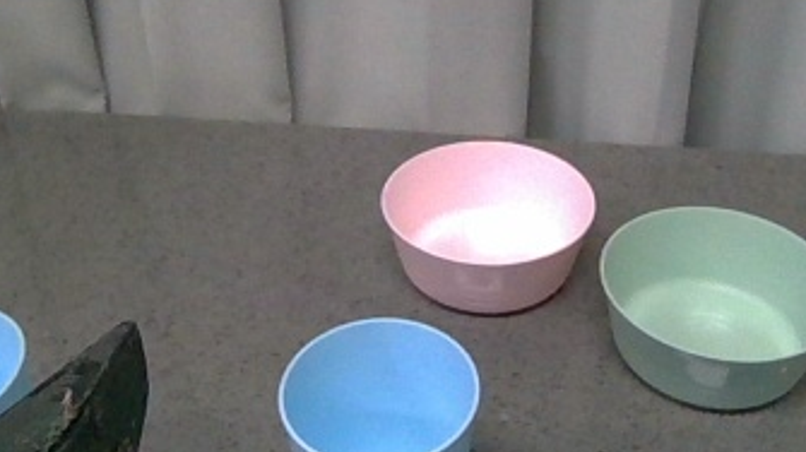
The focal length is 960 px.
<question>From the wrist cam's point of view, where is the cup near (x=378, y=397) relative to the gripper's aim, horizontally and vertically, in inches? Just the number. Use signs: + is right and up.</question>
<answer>[-1.4, -9.2]</answer>
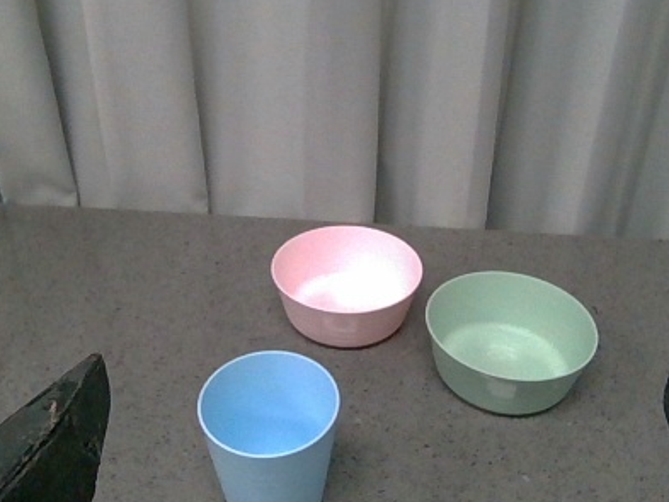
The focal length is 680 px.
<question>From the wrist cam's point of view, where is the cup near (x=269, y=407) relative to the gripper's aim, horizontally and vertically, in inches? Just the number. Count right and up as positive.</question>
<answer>[-1.5, -9.2]</answer>
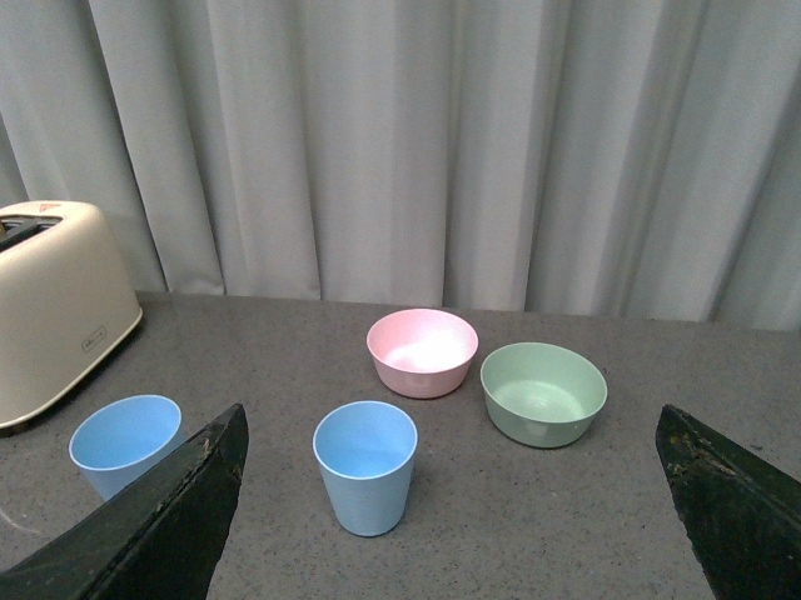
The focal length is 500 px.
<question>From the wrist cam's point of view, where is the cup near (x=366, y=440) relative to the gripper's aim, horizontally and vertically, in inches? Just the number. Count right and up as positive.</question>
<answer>[-1.5, -9.1]</answer>
